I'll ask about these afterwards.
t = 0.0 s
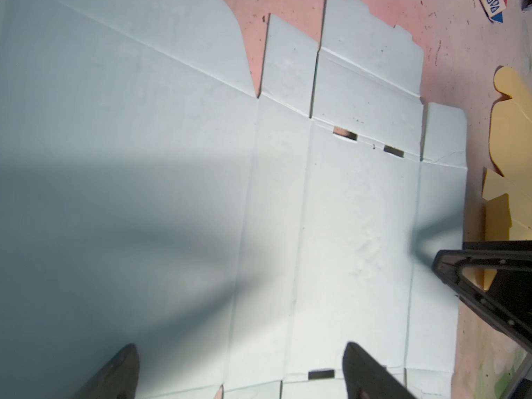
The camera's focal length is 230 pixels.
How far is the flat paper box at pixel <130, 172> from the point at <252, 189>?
Approx. 0.060 m.
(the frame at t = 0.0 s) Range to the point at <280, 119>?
Approx. 0.142 m.
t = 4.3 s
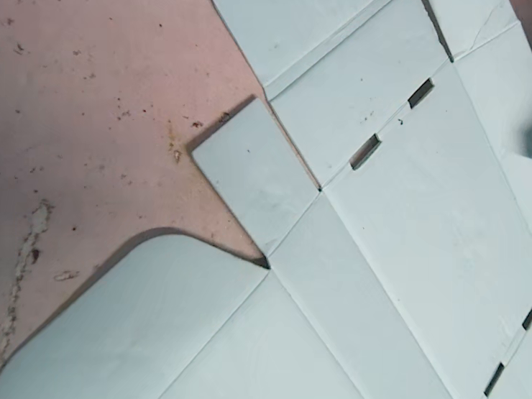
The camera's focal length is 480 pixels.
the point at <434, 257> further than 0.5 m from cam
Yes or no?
No.
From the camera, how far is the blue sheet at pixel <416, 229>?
Approx. 0.229 m.
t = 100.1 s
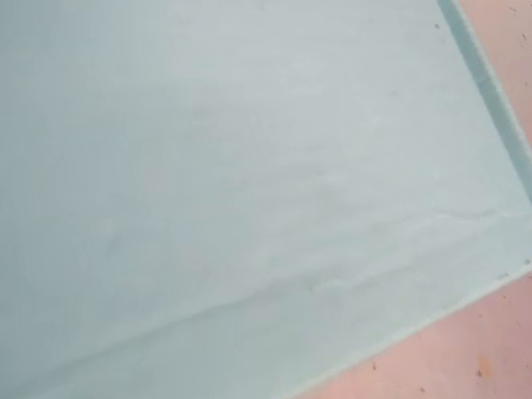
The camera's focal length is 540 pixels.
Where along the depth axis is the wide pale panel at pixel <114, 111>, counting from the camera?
Approx. 0.085 m.
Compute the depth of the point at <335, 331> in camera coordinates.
Approx. 0.095 m.
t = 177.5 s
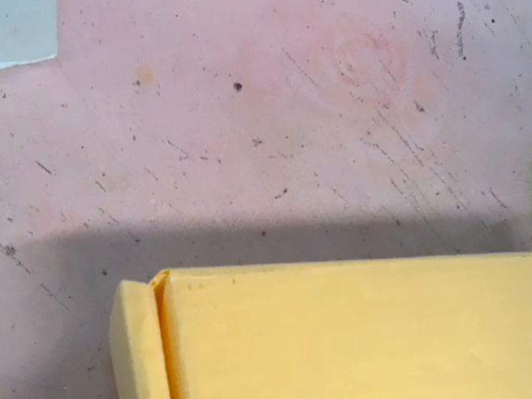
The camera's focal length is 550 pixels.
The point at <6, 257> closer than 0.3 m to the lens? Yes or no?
Yes.
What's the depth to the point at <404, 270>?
Approx. 0.138 m.
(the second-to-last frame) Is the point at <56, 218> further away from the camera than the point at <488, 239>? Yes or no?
No.
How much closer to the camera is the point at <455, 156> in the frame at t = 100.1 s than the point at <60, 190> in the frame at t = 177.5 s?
0.023 m.
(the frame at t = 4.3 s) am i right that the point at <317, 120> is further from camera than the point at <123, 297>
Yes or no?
Yes.
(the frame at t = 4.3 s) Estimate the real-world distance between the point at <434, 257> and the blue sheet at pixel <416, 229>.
Approx. 0.018 m.
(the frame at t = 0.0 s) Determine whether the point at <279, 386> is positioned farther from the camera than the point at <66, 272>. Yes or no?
Yes.
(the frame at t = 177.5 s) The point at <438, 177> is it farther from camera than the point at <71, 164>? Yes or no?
Yes.
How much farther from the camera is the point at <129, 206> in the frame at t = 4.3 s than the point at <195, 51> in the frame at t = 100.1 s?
0.065 m.
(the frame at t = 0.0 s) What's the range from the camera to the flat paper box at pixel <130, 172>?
Approx. 0.094 m.
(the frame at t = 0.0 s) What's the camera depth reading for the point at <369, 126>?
Approx. 0.187 m.
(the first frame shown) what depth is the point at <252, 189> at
Approx. 0.128 m.
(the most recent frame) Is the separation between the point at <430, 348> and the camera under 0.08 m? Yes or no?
No.
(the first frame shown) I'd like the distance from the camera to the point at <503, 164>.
Approx. 0.360 m.
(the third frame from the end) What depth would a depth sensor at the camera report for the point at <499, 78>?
Approx. 0.256 m.
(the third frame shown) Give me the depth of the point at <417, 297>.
Approx. 0.109 m.
